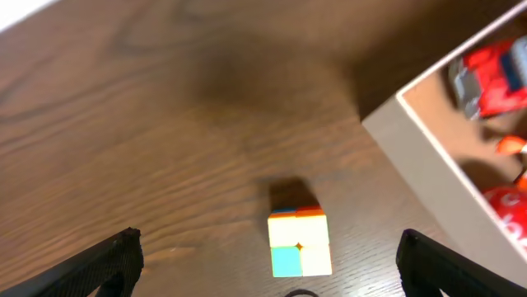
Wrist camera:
In this image, is the cube near (284,255) narrower than 1 centimeter? Answer yes or no.
Answer:
No.
Estimate the camera's range to the cube near (284,255). Round it.
Answer:
22 centimeters.
